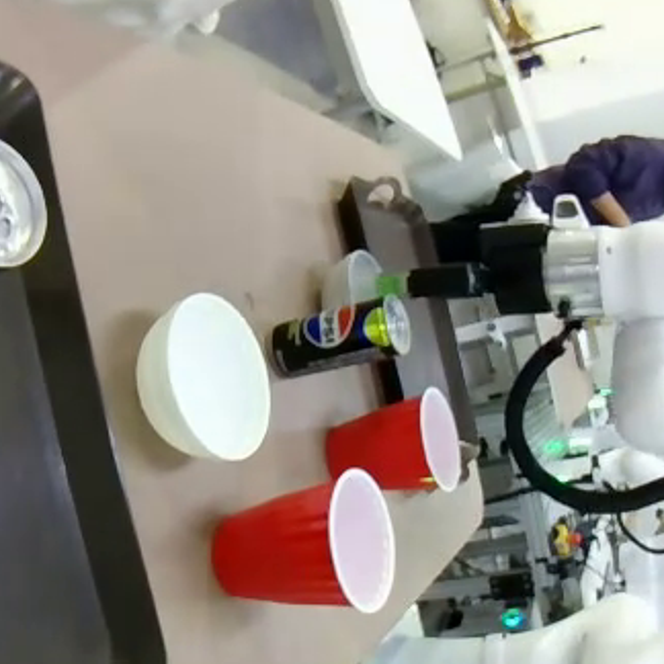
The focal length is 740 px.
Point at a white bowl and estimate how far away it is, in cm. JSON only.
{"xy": [201, 371], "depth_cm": 47.3}
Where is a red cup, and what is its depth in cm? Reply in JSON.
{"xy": [316, 546], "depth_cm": 45.6}
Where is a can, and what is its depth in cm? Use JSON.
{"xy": [365, 330], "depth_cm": 59.1}
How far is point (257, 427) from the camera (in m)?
0.506
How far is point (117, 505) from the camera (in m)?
0.411
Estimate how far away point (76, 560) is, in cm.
40.7
